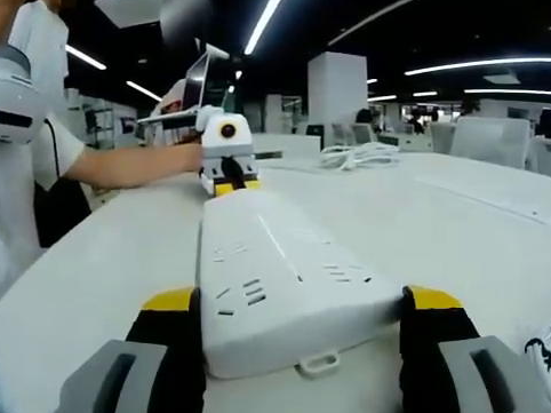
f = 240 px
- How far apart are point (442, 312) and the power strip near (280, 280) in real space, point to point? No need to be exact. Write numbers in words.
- Seven centimetres.
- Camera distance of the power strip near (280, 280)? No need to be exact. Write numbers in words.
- Eleven centimetres.
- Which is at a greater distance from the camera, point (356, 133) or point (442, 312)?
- Point (356, 133).
